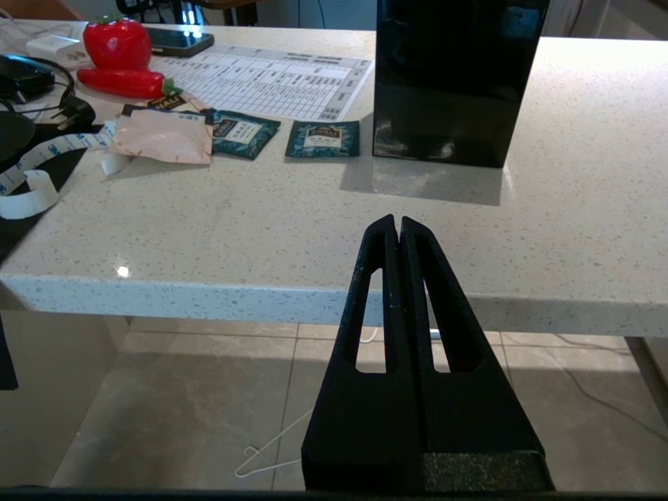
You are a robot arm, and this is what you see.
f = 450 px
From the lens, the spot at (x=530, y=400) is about 48 inches away.
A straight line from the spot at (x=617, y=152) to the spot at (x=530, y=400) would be 37 inches long.
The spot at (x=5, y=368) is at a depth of 14 inches.
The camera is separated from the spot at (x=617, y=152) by 19 inches.
